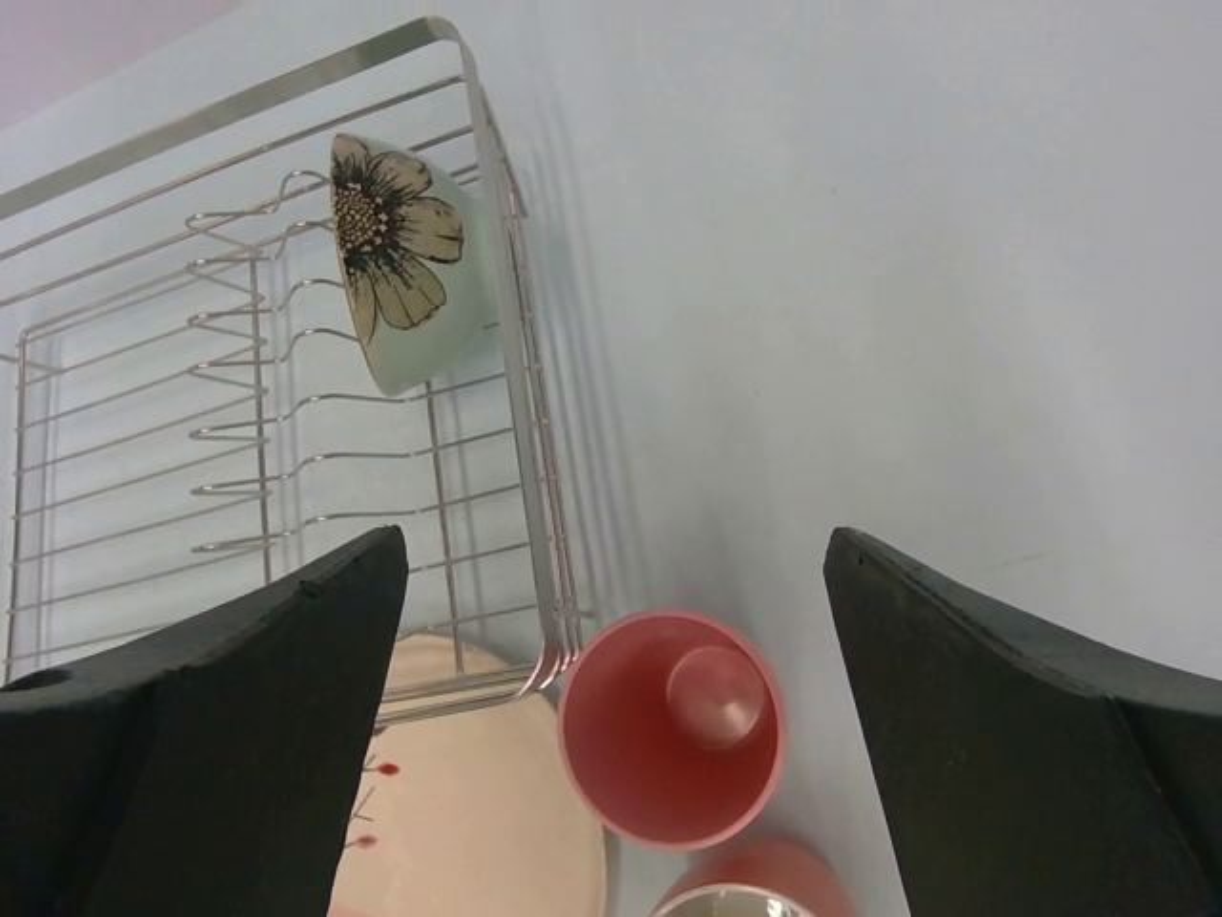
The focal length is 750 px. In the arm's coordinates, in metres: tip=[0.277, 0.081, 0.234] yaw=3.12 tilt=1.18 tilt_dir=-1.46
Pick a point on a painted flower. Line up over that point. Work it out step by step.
Painted flower: at (392, 228)
Where the gripper would land: (759, 599)
Offset right in the picture ≈ -0.120 m
Offset up in the picture ≈ 0.142 m
Picture right, in the arm's axes = (cos(yaw), sin(yaw)) = (cos(3.12), sin(3.12)) = (-1.000, 0.022)
Picture up, in the arm's axes = (-sin(yaw), cos(yaw)) = (-0.022, -1.000)
Move = offset right × picture right + offset up × picture up = -0.120 × (-1.000, 0.022) + 0.142 × (-0.022, -1.000) = (0.117, -0.145) m
Target = tip + move = (0.277, 0.081) + (0.117, -0.145) = (0.394, -0.064) m
Length of the move = √(0.117² + (-0.145)²) = 0.186 m
Lined up to begin with (within 0.02 m)? 0.186 ≥ 0.02, so no
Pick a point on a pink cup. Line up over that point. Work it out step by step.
Pink cup: at (673, 721)
Where the gripper would land: (759, 599)
Offset right in the picture ≈ -0.042 m
Offset up in the picture ≈ -0.054 m
Picture right, in the arm's axes = (cos(yaw), sin(yaw)) = (cos(3.12), sin(3.12)) = (-1.000, 0.022)
Picture up, in the arm's axes = (-sin(yaw), cos(yaw)) = (-0.022, -1.000)
Move = offset right × picture right + offset up × picture up = -0.042 × (-1.000, 0.022) + (-0.054) × (-0.022, -1.000) = (0.043, 0.053) m
Target = tip + move = (0.277, 0.081) + (0.043, 0.053) = (0.320, 0.134) m
Length of the move = √(0.043² + 0.053²) = 0.068 m
Lined up to begin with (within 0.02 m)? 0.068 ≥ 0.02, so no
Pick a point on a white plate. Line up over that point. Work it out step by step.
White plate: at (468, 822)
Where the gripper would land: (759, 599)
Offset right in the picture ≈ -0.145 m
Offset up in the picture ≈ -0.103 m
Picture right, in the arm's axes = (cos(yaw), sin(yaw)) = (cos(3.12), sin(3.12)) = (-1.000, 0.022)
Picture up, in the arm's axes = (-sin(yaw), cos(yaw)) = (-0.022, -1.000)
Move = offset right × picture right + offset up × picture up = -0.145 × (-1.000, 0.022) + (-0.103) × (-0.022, -1.000) = (0.147, 0.100) m
Target = tip + move = (0.277, 0.081) + (0.147, 0.100) = (0.424, 0.181) m
Length of the move = √(0.147² + 0.100²) = 0.178 m
Lined up to begin with (within 0.02 m)? 0.178 ≥ 0.02, so no
